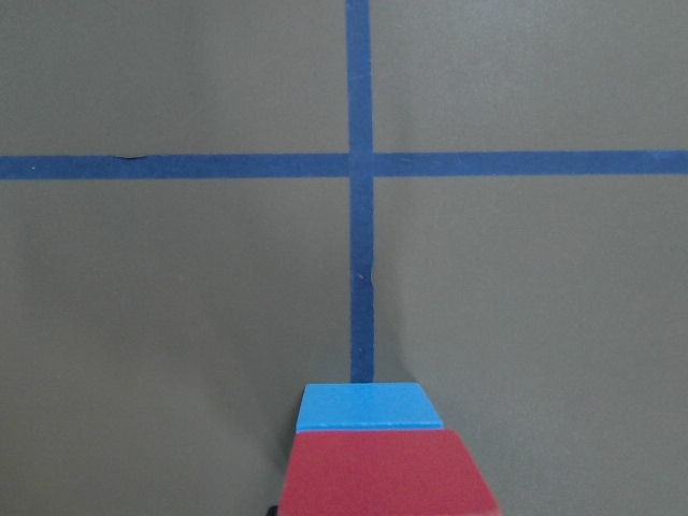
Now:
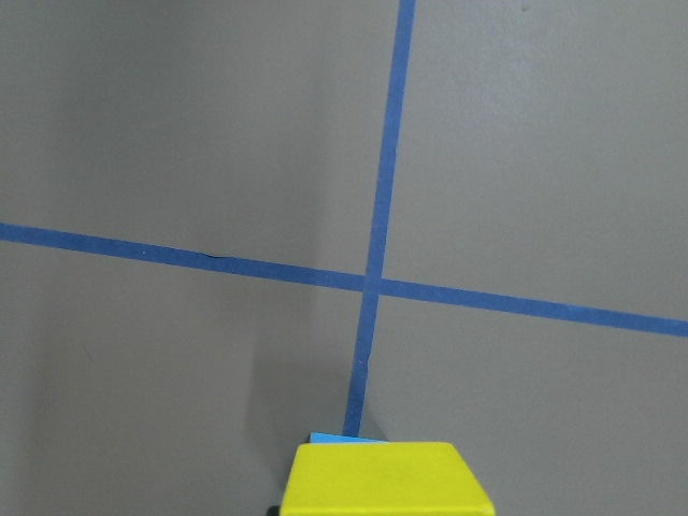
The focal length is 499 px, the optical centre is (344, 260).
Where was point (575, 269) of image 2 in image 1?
[657, 96]
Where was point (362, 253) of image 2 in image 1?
[340, 120]
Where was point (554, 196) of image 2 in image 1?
out of view
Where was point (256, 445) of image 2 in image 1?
[233, 412]
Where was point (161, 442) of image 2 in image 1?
[103, 425]
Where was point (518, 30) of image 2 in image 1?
out of view
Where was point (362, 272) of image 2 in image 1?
[345, 148]
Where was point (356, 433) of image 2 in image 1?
[370, 377]
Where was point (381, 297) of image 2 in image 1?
[376, 180]
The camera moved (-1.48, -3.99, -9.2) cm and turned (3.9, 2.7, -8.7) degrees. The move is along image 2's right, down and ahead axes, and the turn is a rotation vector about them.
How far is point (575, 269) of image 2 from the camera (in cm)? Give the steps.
Match in image 1: (657, 96)
Lens distortion: small
Without the rotation = (657, 96) rotated by (-3.9, -2.7, 8.7) degrees = (638, 182)
Shift in y = 182 − 269 = -87 px
Pixels from centre = 182 − 260 = -78 px
Depth = (focal length × move down − pixels from centre × move ahead) ÷ shift = (499 × (-3.99) − (-78) × (-9.2)) ÷ (-87) = (-1991.01 − 717.6) ÷ (-87) = -2708.61 ÷ (-87) = 31.1 cm
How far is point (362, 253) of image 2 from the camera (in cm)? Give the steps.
Match in image 1: (340, 120)
Lens distortion: small
Without the rotation = (340, 120) rotated by (-3.9, -2.7, 8.7) degrees = (335, 155)
Shift in y = 155 − 253 = -98 px
Pixels from centre = 155 − 260 = -105 px
Depth = (focal length × move down − pixels from centre × move ahead) ÷ shift = (499 × (-3.99) − (-105) × (-9.2)) ÷ (-98) = (-1991.01 − 966) ÷ (-98) = -2957.01 ÷ (-98) = 30.2 cm
